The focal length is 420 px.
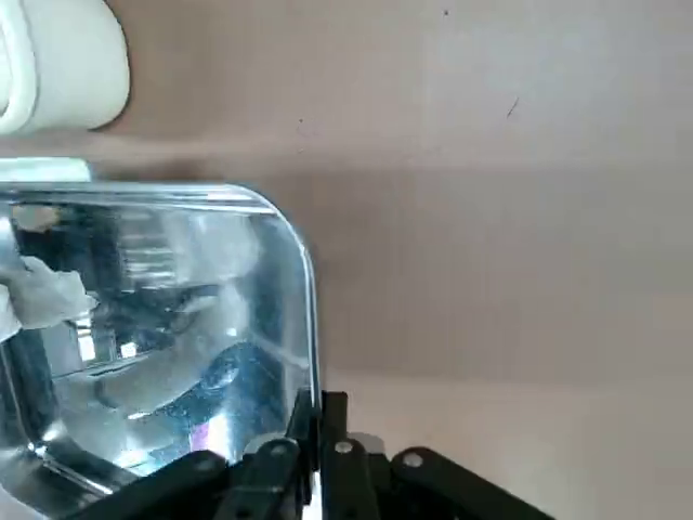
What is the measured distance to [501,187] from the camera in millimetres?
398

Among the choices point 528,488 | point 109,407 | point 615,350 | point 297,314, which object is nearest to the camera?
point 297,314

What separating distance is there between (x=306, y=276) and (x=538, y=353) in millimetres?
390

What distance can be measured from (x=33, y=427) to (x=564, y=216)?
1.454ft

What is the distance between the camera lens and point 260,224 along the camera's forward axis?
15.9 centimetres

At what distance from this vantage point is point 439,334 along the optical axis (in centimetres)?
45.2

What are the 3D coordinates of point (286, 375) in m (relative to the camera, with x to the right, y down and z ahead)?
(-0.027, 0.049, 0.181)

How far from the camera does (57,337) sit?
0.735 feet

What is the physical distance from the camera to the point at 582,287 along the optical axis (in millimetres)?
420

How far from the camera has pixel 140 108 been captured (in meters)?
0.411

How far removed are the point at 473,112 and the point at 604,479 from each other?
0.453 metres

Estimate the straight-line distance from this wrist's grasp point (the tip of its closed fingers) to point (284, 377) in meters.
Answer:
0.033

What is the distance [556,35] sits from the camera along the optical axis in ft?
1.165

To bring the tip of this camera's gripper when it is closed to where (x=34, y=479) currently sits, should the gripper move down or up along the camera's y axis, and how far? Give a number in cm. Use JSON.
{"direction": "down", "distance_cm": 5.9}

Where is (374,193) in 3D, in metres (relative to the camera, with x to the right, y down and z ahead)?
(0.026, -0.067, 0.412)

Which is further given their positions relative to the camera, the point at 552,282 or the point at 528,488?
the point at 528,488

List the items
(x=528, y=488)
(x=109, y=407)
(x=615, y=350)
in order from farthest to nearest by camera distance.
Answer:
(x=528, y=488)
(x=615, y=350)
(x=109, y=407)

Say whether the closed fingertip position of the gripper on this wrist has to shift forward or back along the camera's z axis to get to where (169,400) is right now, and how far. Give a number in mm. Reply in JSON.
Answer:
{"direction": "forward", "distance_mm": 54}

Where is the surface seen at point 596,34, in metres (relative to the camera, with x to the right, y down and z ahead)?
(0.210, -0.193, 0.352)

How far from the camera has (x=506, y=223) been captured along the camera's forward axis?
40.8 cm

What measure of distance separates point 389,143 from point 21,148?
0.381 m

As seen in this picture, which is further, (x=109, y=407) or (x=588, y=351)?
(x=588, y=351)

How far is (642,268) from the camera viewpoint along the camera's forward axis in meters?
0.409

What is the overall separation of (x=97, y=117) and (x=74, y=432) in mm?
278

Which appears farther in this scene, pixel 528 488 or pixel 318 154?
pixel 528 488

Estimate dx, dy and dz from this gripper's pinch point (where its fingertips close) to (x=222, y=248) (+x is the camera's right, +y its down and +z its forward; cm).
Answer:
(-4.4, -6.0, 1.9)

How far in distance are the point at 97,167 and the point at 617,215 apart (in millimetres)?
520
